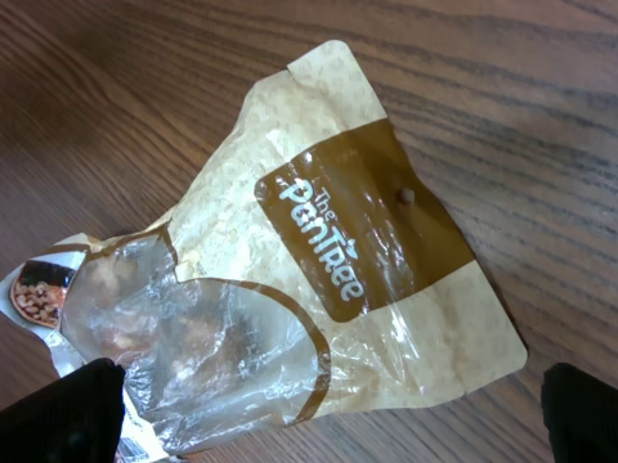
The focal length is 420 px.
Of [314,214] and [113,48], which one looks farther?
[113,48]

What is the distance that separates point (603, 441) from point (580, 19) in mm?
139

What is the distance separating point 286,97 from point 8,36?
24.0 cm

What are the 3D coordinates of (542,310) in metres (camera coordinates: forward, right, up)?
(0.148, 0.087, -0.030)

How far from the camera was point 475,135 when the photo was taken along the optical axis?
15.7cm

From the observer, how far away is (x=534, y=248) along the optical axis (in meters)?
0.15

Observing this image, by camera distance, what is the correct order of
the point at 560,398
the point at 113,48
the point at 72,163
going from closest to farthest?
the point at 560,398, the point at 113,48, the point at 72,163

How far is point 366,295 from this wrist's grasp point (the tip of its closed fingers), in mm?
73

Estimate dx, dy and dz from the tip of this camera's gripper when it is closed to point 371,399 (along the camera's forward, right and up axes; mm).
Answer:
(82, 19, -37)

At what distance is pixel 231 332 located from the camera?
0.603 ft

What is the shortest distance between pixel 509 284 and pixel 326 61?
0.396 feet

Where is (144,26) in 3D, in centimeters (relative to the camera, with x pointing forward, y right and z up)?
(23.7, -9.0, 11.4)

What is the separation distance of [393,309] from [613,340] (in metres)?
0.08

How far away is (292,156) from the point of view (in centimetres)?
16.9

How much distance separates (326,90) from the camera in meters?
0.18

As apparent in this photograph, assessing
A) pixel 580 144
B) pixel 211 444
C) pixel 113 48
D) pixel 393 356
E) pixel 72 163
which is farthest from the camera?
pixel 72 163

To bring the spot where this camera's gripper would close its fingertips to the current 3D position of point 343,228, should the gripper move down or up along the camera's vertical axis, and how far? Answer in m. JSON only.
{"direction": "up", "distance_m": 0.036}

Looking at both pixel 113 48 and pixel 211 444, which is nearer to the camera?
pixel 211 444

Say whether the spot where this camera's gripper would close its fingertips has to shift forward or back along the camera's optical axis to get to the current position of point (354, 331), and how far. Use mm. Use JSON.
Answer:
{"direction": "forward", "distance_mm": 76}

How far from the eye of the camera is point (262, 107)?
177 mm

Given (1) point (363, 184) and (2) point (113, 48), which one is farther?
(2) point (113, 48)

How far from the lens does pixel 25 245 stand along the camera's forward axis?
0.991 ft

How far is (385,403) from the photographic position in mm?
175

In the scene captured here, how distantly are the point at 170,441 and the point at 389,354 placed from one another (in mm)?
113

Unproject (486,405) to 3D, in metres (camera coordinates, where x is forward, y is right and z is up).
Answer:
(0.160, 0.070, -0.069)

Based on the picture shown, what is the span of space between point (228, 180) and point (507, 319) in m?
0.12

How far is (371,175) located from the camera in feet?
0.53
